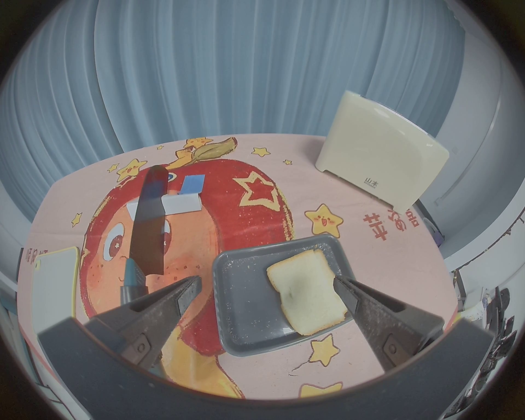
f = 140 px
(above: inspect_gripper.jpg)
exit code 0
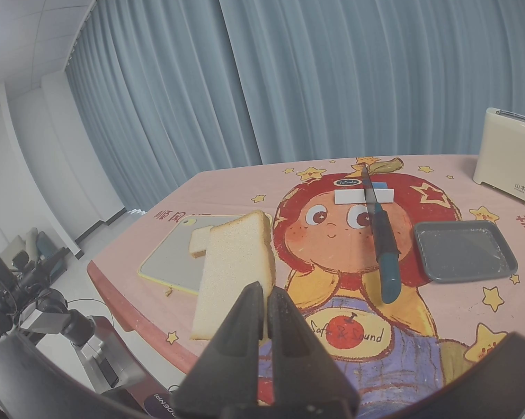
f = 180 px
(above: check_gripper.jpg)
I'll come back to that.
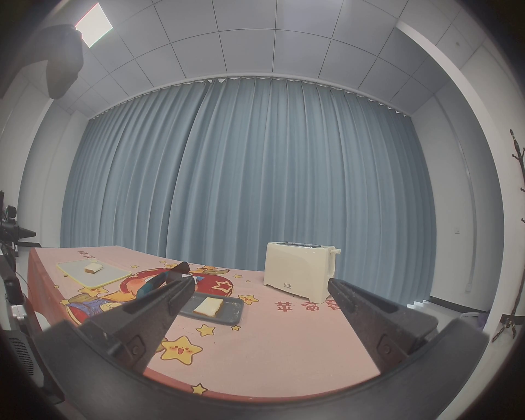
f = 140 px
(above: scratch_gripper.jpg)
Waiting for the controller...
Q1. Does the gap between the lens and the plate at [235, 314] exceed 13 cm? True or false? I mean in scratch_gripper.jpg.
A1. true

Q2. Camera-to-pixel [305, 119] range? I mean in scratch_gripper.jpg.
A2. Estimated at 134.0 cm.

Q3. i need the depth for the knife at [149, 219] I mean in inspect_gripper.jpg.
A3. Roughly 13.2 cm from the viewpoint.

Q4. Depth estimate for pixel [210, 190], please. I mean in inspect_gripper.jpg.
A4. The depth is 22.5 cm.

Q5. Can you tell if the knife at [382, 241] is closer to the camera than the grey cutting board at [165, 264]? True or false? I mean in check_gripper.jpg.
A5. true

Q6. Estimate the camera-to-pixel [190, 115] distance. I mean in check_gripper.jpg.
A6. The camera is 123.4 cm from pixel [190, 115].

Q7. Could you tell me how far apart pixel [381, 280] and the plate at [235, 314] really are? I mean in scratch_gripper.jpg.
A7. It comes to 157.8 cm.

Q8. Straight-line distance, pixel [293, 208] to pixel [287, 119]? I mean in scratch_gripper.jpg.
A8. 95.1 cm or so.

